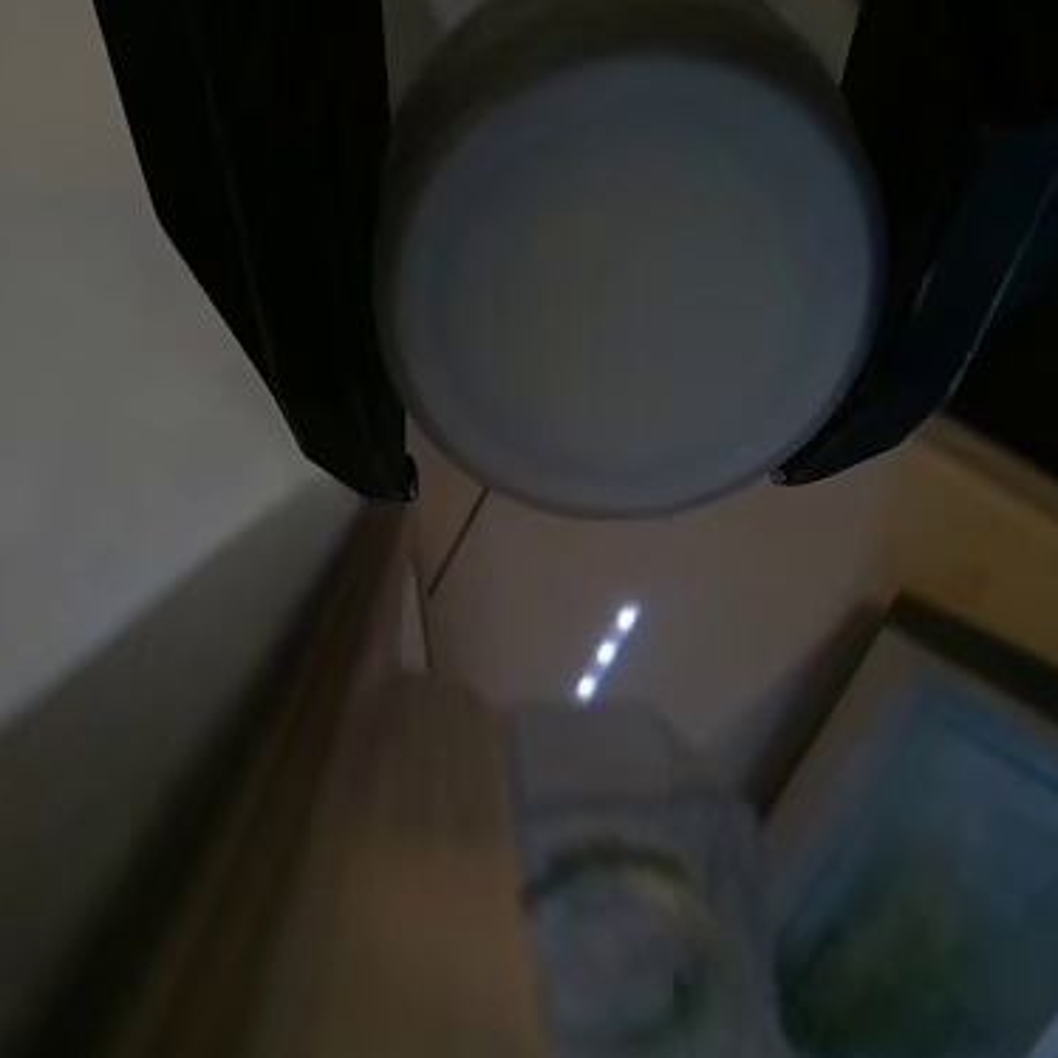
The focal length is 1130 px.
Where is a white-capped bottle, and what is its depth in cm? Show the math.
Position in the image: (632, 281)
Edges: (383, 206), (875, 206)
Size in pixels = 875 - 383 = 492 px
Real size ~ 3.2 cm
Depth = focal length * real size / size in pixels = 1130 * 3.2 / 492 = 7.3 cm
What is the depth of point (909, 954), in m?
0.607
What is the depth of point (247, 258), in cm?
7.5
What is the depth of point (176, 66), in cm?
6.5
